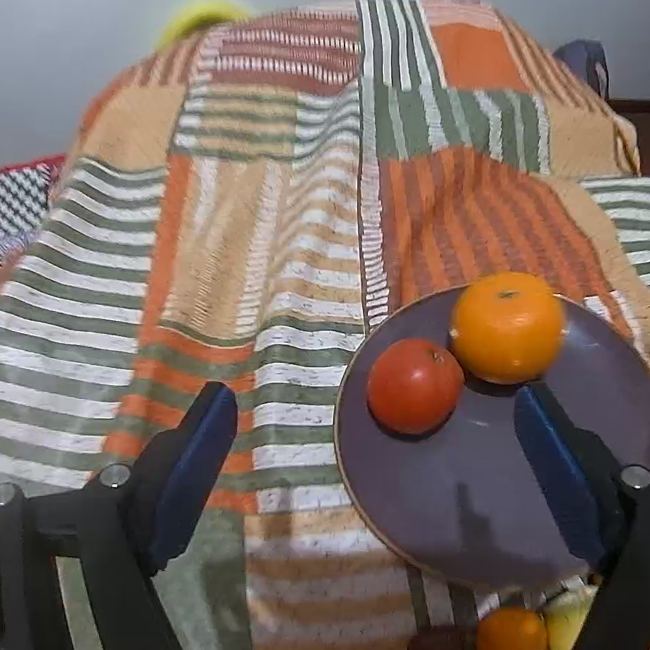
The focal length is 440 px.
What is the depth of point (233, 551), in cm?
17.4
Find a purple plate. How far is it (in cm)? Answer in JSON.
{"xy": [456, 501], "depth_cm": 19.7}
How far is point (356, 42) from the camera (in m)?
0.496
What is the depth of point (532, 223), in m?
0.336
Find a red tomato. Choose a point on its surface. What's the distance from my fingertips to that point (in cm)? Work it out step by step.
Where the fingertips would meet: at (377, 386), depth ~ 13.1 cm
Red tomato: at (413, 380), depth ~ 20.4 cm
Forward = object depth - fingertip depth = 20.4 - 13.1 = 7.3 cm
Right of the fingertips ~ 1.7 cm
Down from the fingertips ~ 1.6 cm
Total distance = sqrt(forward**2 + right**2 + down**2) = sqrt(7.3**2 + 1.7**2 + 1.6**2) = 7.7 cm
